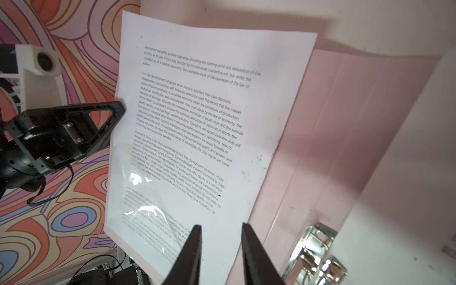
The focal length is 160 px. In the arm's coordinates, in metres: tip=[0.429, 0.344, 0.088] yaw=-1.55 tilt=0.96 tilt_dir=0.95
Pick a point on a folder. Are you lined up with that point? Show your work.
Folder: at (346, 124)
Going straight down, the gripper lands at: (276, 206)
Offset right in the image: about 0.051 m
Offset up in the image: about 0.062 m
Image right, in the arm's axes = (cos(yaw), sin(yaw)) = (cos(-1.55), sin(-1.55)) = (0.021, -1.000)
Image up, in the arm's axes = (-sin(yaw), cos(yaw)) = (1.000, 0.021)
Move = offset right * image right + offset up * image up = 0.051 * (0.021, -1.000) + 0.062 * (1.000, 0.021) = (0.063, -0.050) m
New position = tip + move = (0.429, 0.344) + (0.063, -0.050) = (0.492, 0.294) m
Length of the move = sqrt(0.063^2 + (-0.050)^2) = 0.080 m
Lined up (within 0.02 m)? 0.080 >= 0.02, so no
